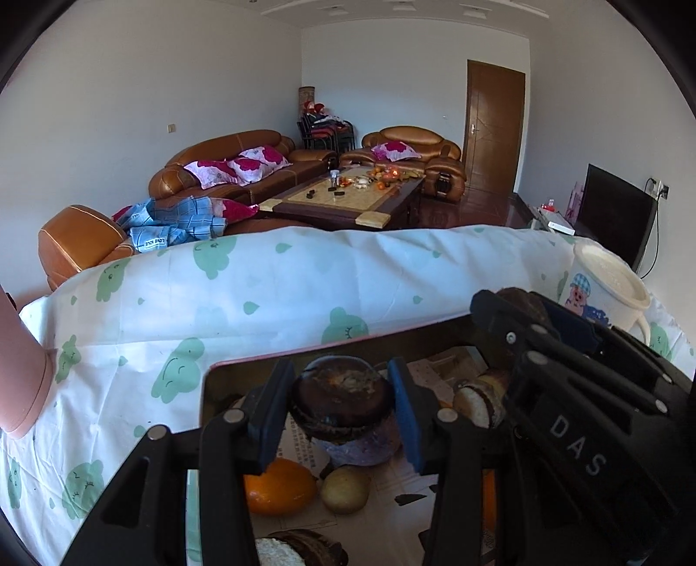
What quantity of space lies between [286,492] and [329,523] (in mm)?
38

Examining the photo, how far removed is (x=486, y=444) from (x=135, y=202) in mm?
2740

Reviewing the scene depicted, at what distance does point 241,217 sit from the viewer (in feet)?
4.591

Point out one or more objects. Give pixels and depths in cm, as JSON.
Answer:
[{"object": "pale yellow fruit", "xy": [345, 490], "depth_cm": 10.8}, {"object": "pink-rimmed tray", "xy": [304, 350], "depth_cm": 15.6}, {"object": "dark brown round fruit", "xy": [342, 400], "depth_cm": 9.6}, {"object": "coffee table", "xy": [348, 200], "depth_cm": 145.1}]

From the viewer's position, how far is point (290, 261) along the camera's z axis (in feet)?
0.734

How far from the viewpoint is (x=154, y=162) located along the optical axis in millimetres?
1827

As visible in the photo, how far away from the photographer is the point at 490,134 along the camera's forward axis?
2953 millimetres

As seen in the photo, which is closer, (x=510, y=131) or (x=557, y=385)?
(x=557, y=385)

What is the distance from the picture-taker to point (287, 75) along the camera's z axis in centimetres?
296.3

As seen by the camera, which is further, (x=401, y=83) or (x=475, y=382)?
(x=401, y=83)

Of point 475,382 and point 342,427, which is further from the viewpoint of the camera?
point 475,382

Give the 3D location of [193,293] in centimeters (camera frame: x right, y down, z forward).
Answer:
(-13.3, -0.4, 21.5)

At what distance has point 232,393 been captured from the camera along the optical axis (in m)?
0.164

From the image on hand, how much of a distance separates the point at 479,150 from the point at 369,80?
1994mm

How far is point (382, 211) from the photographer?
4.375 ft

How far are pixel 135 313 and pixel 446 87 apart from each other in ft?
14.264

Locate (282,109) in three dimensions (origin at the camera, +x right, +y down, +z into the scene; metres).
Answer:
(-0.863, -2.813, 3.184)

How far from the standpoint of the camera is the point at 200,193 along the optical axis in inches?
67.36
